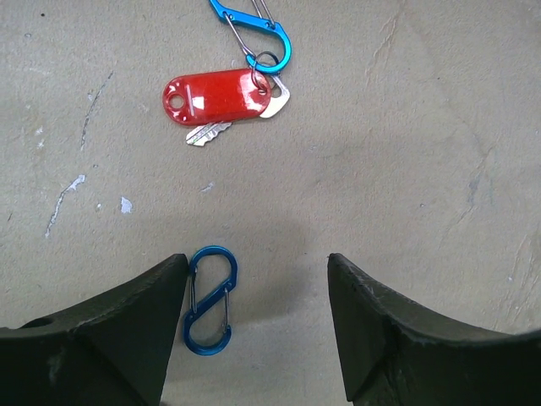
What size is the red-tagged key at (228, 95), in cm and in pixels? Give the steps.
Physical size ≈ 4.8 cm
Edge pixels: (163, 103), (270, 91)
Size in the image = sqrt((270 - 163)^2 + (103 - 91)^2) = 108 px
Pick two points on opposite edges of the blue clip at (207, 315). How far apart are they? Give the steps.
Physical size ≈ 5.3 cm
Edge pixels: (204, 355), (215, 245)
Size in the image = sqrt((215 - 204)^2 + (355 - 245)^2) = 111 px
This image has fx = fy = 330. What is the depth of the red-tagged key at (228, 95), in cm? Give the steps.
Distance = focal length * physical size / size in the image = 330 * 4.8 / 108 = 14.7 cm
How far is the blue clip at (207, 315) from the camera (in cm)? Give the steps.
Distance = focal length * physical size / size in the image = 330 * 5.3 / 111 = 15.8 cm
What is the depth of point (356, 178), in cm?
17.2
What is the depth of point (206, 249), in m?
0.15
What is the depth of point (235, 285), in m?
0.16
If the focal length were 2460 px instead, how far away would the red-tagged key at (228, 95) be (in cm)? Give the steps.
Distance = focal length * physical size / size in the image = 2460 * 4.8 / 108 = 109.3 cm
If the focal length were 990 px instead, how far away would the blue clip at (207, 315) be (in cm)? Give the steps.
Distance = focal length * physical size / size in the image = 990 * 5.3 / 111 = 47.3 cm
